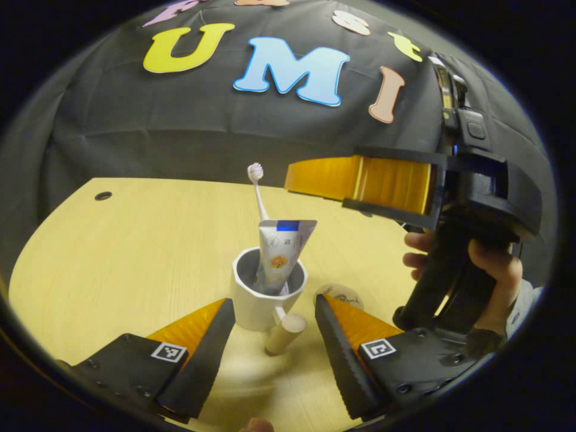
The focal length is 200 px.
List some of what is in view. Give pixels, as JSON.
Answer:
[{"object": "white cup", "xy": [269, 294]}, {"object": "white toothbrush", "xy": [255, 180]}, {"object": "round coaster", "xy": [339, 295]}, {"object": "yellow desktop", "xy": [140, 258]}, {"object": "wooden handle", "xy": [285, 333]}, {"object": "toothpaste tube", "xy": [281, 252]}]

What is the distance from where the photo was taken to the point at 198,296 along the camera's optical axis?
23.4 centimetres

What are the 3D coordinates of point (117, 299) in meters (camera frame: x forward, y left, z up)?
(0.172, 0.249, -0.141)

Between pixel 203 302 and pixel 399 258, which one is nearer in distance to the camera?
pixel 203 302

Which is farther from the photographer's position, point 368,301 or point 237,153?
point 237,153

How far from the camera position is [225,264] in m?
0.309

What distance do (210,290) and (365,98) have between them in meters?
0.786

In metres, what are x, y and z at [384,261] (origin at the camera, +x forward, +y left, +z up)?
(0.452, -0.258, -0.133)

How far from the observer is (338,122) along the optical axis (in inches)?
23.72

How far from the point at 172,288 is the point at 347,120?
2.446 ft

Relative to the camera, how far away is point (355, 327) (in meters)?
0.088

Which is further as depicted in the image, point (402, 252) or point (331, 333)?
point (402, 252)

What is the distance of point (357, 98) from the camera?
53.7cm

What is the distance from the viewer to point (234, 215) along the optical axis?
1.533ft

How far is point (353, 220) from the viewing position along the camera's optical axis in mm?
630

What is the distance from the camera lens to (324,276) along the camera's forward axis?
0.354m

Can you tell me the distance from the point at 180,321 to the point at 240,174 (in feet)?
2.051

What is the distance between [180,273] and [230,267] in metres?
0.086
